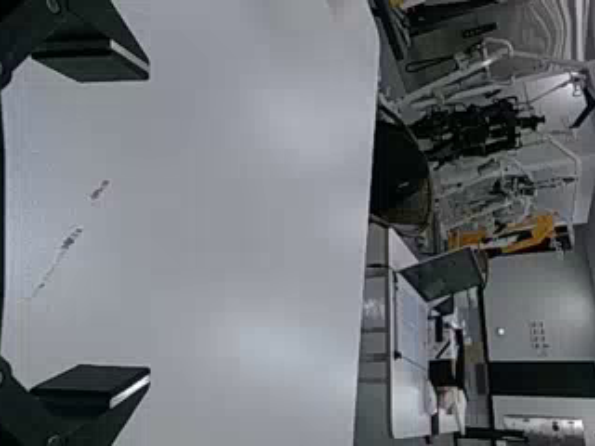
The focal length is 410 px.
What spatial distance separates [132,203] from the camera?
287mm

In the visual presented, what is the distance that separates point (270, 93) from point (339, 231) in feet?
0.745

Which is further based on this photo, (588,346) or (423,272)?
(588,346)

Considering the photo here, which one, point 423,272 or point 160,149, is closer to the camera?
point 160,149

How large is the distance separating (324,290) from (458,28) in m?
4.989

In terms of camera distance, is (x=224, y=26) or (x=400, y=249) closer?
(x=224, y=26)

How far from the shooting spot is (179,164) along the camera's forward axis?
1.077 feet

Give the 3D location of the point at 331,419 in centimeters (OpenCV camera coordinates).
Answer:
(4.4, 24.6, 50.4)

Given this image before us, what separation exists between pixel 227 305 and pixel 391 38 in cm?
142.7

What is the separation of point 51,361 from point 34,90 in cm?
14.9

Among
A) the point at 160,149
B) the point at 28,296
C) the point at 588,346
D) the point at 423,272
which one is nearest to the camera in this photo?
the point at 28,296

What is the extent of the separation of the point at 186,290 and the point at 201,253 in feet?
0.110

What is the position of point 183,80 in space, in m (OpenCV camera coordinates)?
(-0.093, -0.117, 0.344)

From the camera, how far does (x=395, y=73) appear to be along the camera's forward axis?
173.58 inches

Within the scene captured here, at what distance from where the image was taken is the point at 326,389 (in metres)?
0.501

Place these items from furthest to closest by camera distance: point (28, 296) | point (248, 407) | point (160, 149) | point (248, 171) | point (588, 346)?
1. point (588, 346)
2. point (248, 171)
3. point (248, 407)
4. point (160, 149)
5. point (28, 296)

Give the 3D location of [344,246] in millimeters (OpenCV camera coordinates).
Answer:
(73, 35, 613)

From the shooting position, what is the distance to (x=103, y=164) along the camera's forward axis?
0.887 feet

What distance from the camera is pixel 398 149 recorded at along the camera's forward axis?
153.9cm

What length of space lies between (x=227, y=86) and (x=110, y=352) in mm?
257

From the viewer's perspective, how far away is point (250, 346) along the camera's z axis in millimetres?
381

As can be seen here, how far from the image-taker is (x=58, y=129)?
0.249 meters

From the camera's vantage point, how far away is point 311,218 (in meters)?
0.528
